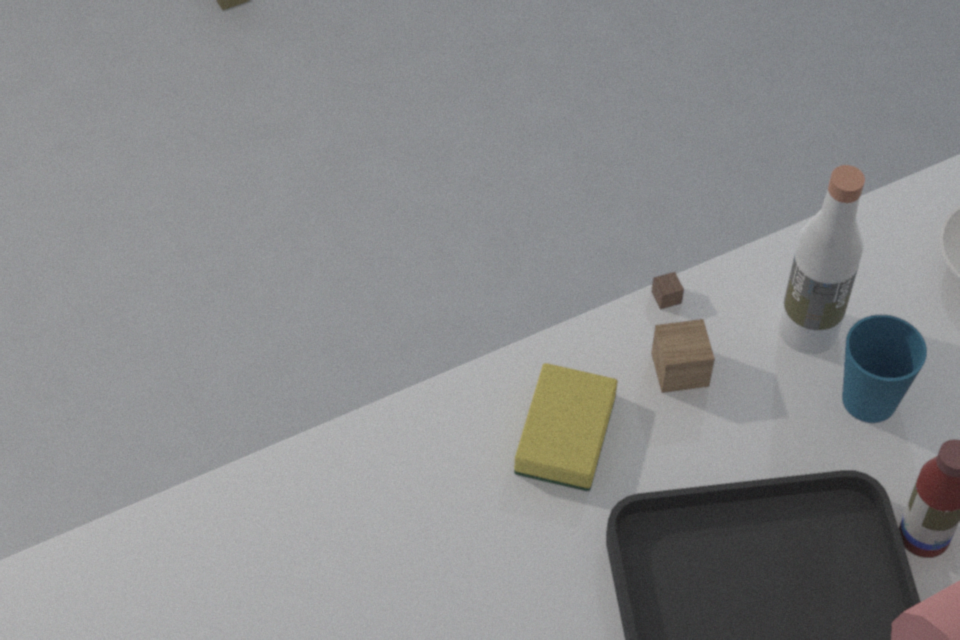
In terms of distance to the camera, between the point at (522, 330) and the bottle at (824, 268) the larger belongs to the point at (522, 330).
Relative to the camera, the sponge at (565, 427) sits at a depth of 6 ft.
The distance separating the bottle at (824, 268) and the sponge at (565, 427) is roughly 1 ft.
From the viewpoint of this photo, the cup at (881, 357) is 6 ft away.
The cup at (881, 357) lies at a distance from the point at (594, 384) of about 1 ft.
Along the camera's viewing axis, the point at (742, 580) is 6 ft out.
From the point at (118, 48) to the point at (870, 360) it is 5 ft.
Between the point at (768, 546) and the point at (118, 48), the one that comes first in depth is the point at (768, 546).
